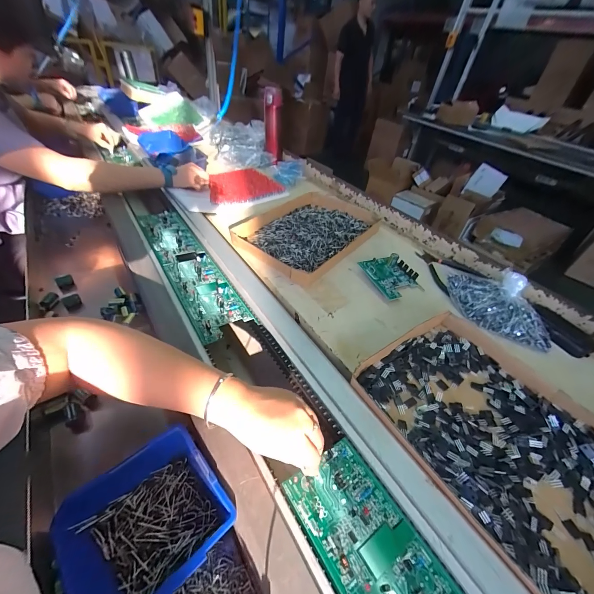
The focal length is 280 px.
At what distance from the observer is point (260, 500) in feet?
0.901

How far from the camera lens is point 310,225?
2.240ft

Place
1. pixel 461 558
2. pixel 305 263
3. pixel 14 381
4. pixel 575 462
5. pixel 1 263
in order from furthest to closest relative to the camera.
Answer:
pixel 1 263
pixel 305 263
pixel 575 462
pixel 461 558
pixel 14 381

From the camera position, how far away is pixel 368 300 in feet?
1.730

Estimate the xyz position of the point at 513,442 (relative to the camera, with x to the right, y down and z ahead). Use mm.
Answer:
(273, 183, 354)

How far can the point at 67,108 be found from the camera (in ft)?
5.045

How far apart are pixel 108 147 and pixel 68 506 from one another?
3.712 feet

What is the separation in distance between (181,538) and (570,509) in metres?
0.420

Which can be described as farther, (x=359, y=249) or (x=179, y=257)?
(x=359, y=249)

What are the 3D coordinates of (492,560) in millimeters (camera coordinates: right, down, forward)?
(182, 245, 261)

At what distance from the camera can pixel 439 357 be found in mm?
434

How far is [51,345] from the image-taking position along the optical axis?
274 mm

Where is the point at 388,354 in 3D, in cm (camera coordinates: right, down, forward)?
(13.7, 8.7, 42.3)

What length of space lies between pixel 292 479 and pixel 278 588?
0.084m

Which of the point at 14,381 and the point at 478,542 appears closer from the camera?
the point at 14,381

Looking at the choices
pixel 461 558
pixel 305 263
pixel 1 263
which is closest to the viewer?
pixel 461 558

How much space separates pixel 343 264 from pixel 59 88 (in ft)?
6.672

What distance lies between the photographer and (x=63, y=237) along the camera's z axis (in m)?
0.702

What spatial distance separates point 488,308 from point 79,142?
137.8 cm

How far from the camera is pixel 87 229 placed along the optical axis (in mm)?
737

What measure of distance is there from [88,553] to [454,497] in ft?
1.179

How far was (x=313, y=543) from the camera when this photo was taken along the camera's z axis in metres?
0.264
